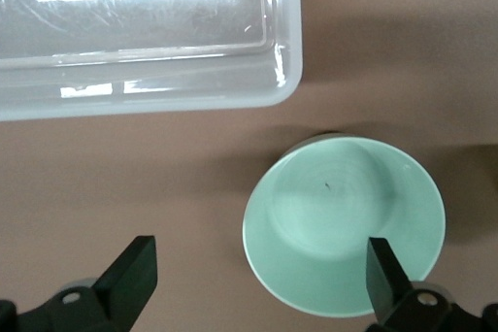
On which side of the mint-green bowl seen at (338, 191) does the gripper appear in the picture, right or left?
left
After a forward step of 6.4cm, would the gripper's fingertips sit beyond the mint-green bowl seen at (338, 191)? Answer yes or no.
No
